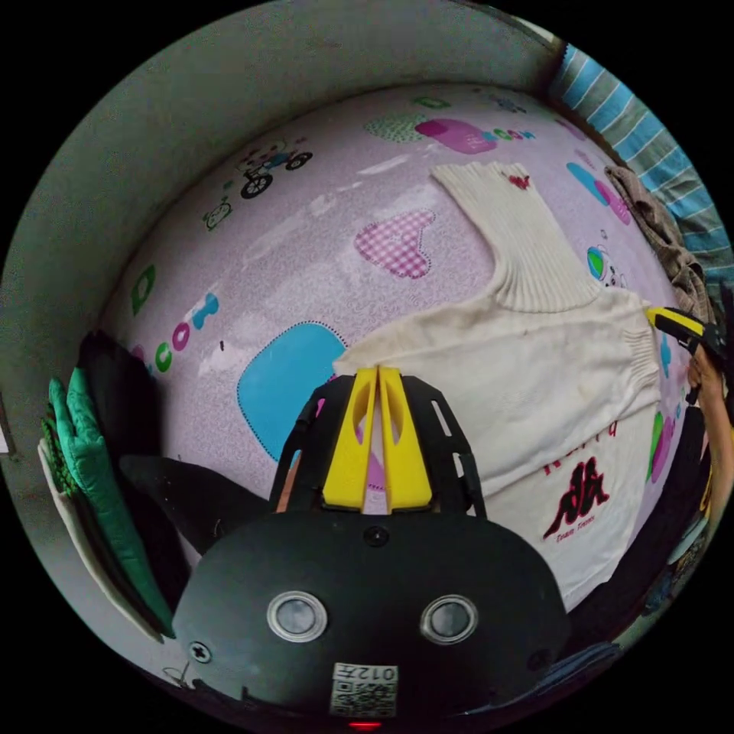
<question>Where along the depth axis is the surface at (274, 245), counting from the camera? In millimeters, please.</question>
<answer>207</answer>
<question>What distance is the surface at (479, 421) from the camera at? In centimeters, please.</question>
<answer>17.3</answer>
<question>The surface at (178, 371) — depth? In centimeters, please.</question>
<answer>21.3</answer>
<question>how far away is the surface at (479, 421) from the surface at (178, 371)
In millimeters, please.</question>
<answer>354</answer>
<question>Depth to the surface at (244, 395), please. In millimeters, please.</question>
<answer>202</answer>
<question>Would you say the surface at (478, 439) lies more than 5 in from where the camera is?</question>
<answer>Yes</answer>
